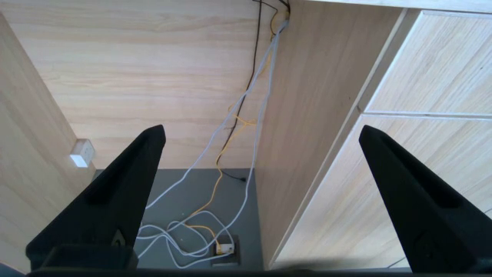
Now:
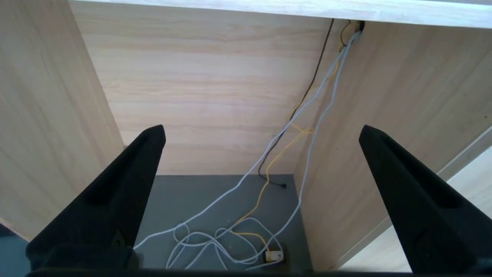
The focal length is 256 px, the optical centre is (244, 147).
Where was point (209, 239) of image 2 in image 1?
[160, 232]
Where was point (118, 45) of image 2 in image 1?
[49, 35]
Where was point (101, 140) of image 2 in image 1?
[41, 130]
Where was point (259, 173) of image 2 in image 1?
[217, 167]
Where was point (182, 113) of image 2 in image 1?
[129, 105]
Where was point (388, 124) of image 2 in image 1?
[302, 112]
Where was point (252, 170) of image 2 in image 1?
[212, 164]
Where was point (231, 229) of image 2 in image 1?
[184, 222]
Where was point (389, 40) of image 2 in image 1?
[302, 27]
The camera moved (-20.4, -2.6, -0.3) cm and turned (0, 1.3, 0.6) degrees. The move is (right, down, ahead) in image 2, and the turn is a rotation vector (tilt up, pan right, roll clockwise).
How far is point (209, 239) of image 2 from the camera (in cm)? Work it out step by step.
Match in image 1: (160, 232)
Lens distortion: small
Without the rotation = (160, 232) rotated by (0, -1.3, -0.6) degrees = (154, 234)
Parallax in x = 154 - 209 = -55 px
Pixels from centre = 154 - 244 = -90 px
Depth = (focal length · move right - pixels from centre · move ahead) / parallax = (256 · (-20.4) - (-90) · (-0.3)) / (-55) = (-5222.4 - 27) / (-55) = -5249.4 / (-55) = 95.4 cm
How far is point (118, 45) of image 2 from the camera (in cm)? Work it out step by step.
Match in image 1: (49, 35)
Lens distortion: small
Without the rotation = (49, 35) rotated by (0, -1.3, -0.6) degrees = (38, 35)
Parallax in x = 38 - 118 = -80 px
Pixels from centre = 38 - 244 = -206 px
Depth = (focal length · move right - pixels from centre · move ahead) / parallax = (256 · (-20.4) - (-206) · (-0.3)) / (-80) = (-5222.4 - 61.8) / (-80) = -5284.2 / (-80) = 66.1 cm
